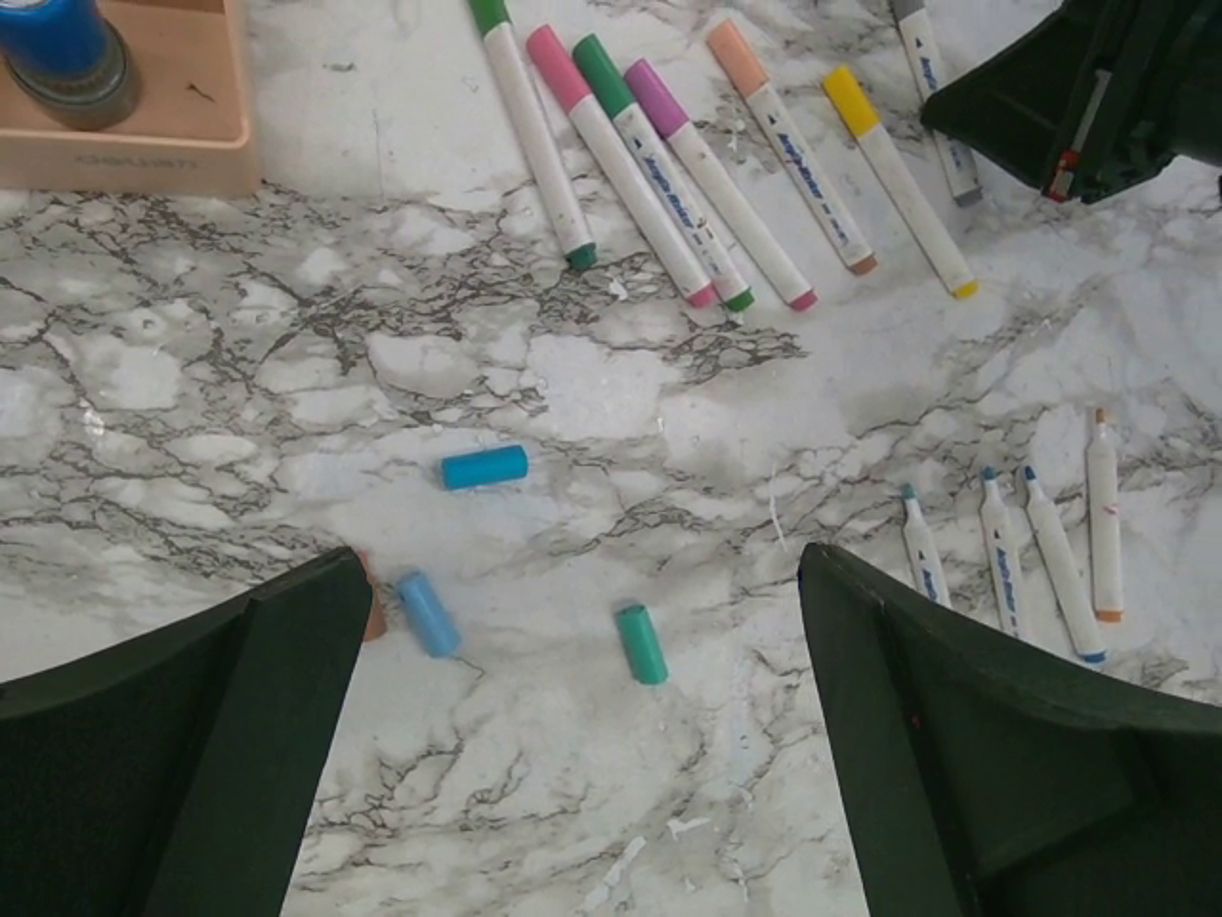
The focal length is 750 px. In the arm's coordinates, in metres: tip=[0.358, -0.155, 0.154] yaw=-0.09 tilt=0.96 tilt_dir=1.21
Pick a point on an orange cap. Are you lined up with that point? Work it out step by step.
Orange cap: at (728, 42)
Where the gripper would land if lowered vertically: (464, 532)
Offset right in the image ~ 0.107 m
Offset up in the image ~ 0.202 m
Image right, in the arm's axes = (cos(yaw), sin(yaw)) = (cos(-0.09), sin(-0.09)) = (0.996, -0.090)
Image up, in the arm's axes = (-sin(yaw), cos(yaw)) = (0.090, 0.996)
Move = offset right * image right + offset up * image up = 0.107 * (0.996, -0.090) + 0.202 * (0.090, 0.996) = (0.125, 0.192) m
Target = tip + move = (0.358, -0.155) + (0.125, 0.192) = (0.483, 0.037) m
Length of the move = sqrt(0.125**2 + 0.192**2) = 0.229 m
Lined up (within 0.02 m)? 0.229 >= 0.02, so no
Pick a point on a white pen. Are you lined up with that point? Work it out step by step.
White pen: at (842, 86)
Where the gripper would land if lowered vertically: (464, 532)
Offset right in the image ~ 0.165 m
Offset up in the image ~ 0.195 m
Image right, in the arm's axes = (cos(yaw), sin(yaw)) = (cos(-0.09), sin(-0.09)) = (0.996, -0.090)
Image up, in the arm's axes = (-sin(yaw), cos(yaw)) = (0.090, 0.996)
Move = offset right * image right + offset up * image up = 0.165 * (0.996, -0.090) + 0.195 * (0.090, 0.996) = (0.182, 0.179) m
Target = tip + move = (0.358, -0.155) + (0.182, 0.179) = (0.540, 0.024) m
Length of the move = sqrt(0.182**2 + 0.179**2) = 0.255 m
Lined up (within 0.02 m)? 0.255 >= 0.02, so no
